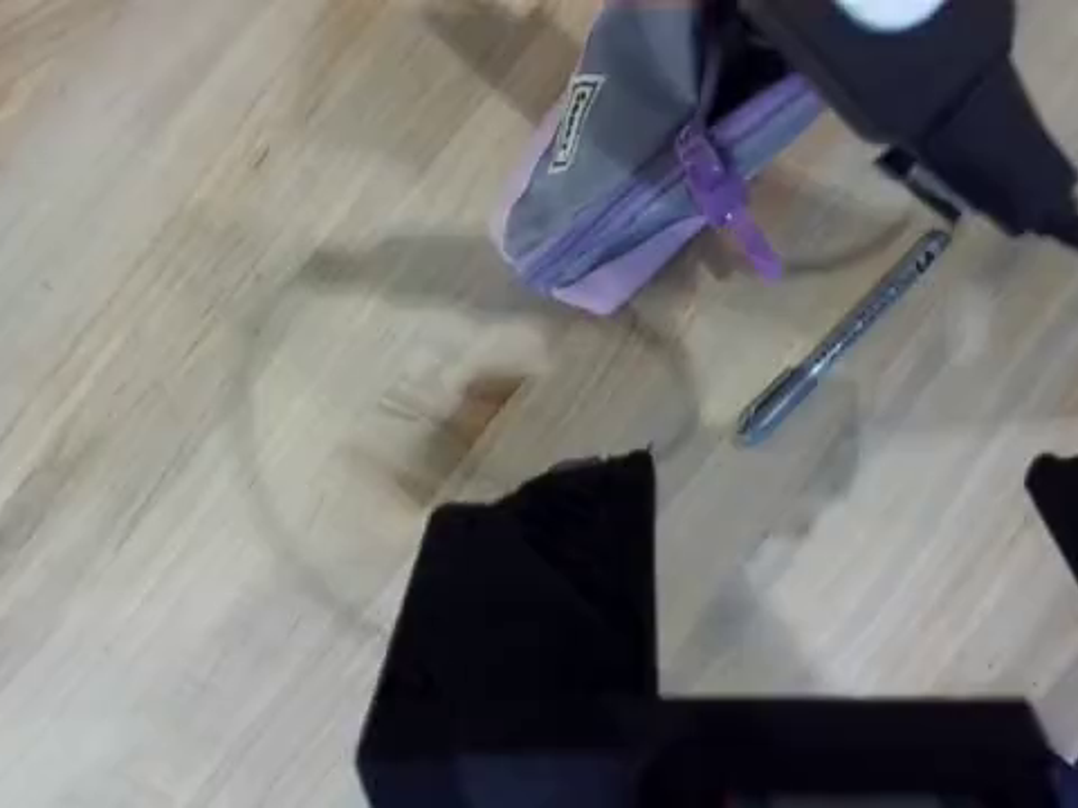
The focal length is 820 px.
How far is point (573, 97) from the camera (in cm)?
32.2
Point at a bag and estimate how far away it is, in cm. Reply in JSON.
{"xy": [618, 167], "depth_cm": 29.4}
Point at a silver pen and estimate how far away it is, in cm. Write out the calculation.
Pixel: (847, 337)
Opposite edges: (740, 438), (949, 229)
Size in the image = √((949 − 740)² + (438 − 229)²) = 296 px
Physical size ≈ 14.6 cm
Depth = focal length × physical size / size in the image = 820 × 14.6 / 296 = 40.4 cm
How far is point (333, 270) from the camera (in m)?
0.360
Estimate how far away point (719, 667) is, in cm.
40.5
